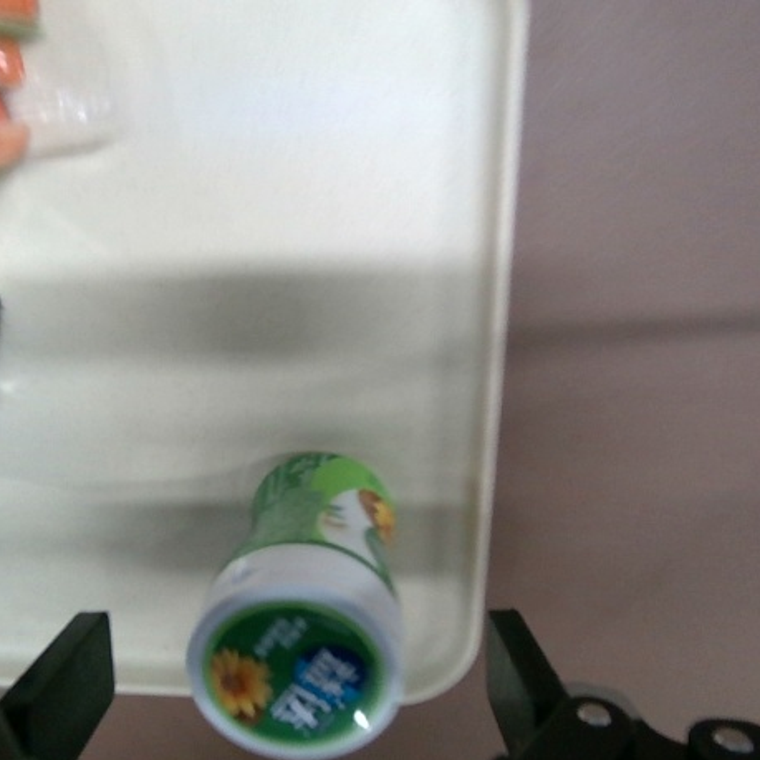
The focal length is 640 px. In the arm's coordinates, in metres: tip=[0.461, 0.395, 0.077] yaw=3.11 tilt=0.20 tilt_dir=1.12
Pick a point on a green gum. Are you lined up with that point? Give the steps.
Green gum: pixel (305, 621)
Where the gripper would land: (305, 617)
Gap right in the picture ≈ 0.001 m
Gap up in the picture ≈ 0.003 m
Picture right, in the arm's axes = (cos(yaw), sin(yaw)) = (cos(3.11), sin(3.11)) = (-1.000, 0.032)
Picture up, in the arm's axes = (-sin(yaw), cos(yaw)) = (-0.032, -1.000)
Move = gap right × picture right + gap up × picture up = 0.001 × (-1.000, 0.032) + 0.003 × (-0.032, -1.000) = (-0.001, -0.003) m
New position = tip + move = (0.461, 0.395) + (-0.001, -0.003) = (0.460, 0.392) m
Distance to move = √((-0.001)² + (-0.003)²) = 0.003 m
Lined up (within 0.02 m)? 0.003 < 0.02, so yes
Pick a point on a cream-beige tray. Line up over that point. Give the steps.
Cream-beige tray: pixel (305, 249)
Where the gripper would land: (305, 617)
Gap right in the picture ≈ -0.009 m
Gap up in the picture ≈ 0.081 m
Picture right, in the arm's axes = (cos(yaw), sin(yaw)) = (cos(3.11), sin(3.11)) = (-1.000, 0.032)
Picture up, in the arm's axes = (-sin(yaw), cos(yaw)) = (-0.032, -1.000)
Move = gap right × picture right + gap up × picture up = -0.009 × (-1.000, 0.032) + 0.081 × (-0.032, -1.000) = (0.006, -0.081) m
New position = tip + move = (0.461, 0.395) + (0.006, -0.081) = (0.467, 0.314) m
Distance to move = √(0.006² + (-0.081)²) = 0.081 m
Lined up already (within 0.02 m)? 0.081 ≥ 0.02, so no
